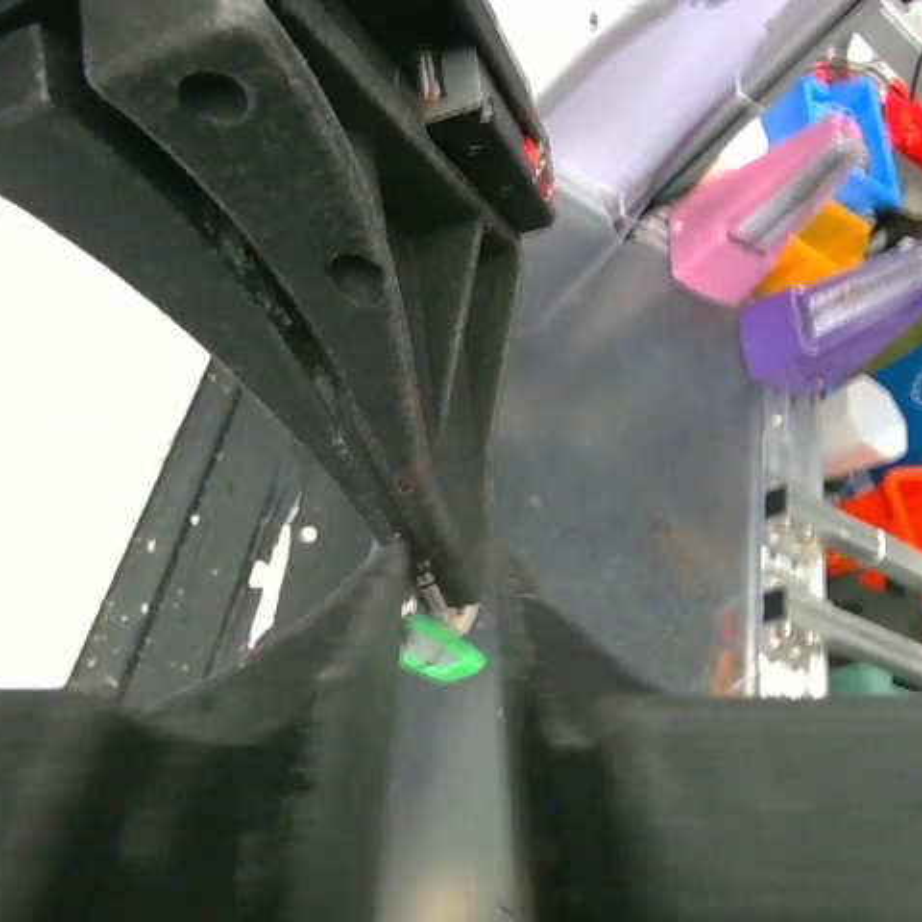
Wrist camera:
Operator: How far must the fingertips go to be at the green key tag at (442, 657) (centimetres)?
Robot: 2.7 cm.
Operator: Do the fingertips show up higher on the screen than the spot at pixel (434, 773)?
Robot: Yes.
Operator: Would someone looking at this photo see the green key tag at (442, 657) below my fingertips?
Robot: Yes.
